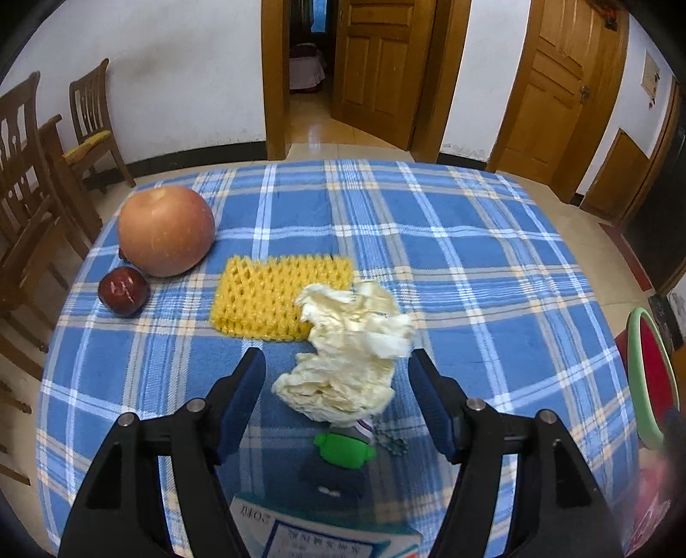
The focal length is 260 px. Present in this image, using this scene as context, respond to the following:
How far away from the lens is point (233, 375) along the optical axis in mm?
88

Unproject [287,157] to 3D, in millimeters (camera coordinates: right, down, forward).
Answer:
(-311, -748, 1416)

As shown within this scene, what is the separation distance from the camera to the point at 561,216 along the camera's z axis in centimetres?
133.7

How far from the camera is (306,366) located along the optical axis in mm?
102

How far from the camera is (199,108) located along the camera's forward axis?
3.429ft

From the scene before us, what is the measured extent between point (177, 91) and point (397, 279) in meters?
1.56

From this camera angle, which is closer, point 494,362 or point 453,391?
point 453,391

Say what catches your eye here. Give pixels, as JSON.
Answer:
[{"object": "yellow net", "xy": [275, 301]}]

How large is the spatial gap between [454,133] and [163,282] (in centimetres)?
155.8

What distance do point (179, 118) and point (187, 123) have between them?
0.210 feet

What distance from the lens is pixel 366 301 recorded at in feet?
0.39

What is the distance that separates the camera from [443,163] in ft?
4.54

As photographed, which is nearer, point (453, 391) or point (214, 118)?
point (453, 391)

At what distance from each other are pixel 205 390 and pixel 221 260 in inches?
3.87

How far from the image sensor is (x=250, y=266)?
164 millimetres

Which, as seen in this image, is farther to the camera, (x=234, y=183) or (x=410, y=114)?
(x=410, y=114)

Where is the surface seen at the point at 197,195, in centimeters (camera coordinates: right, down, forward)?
(-10.4, -6.4, 16.3)

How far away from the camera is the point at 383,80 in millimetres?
1329
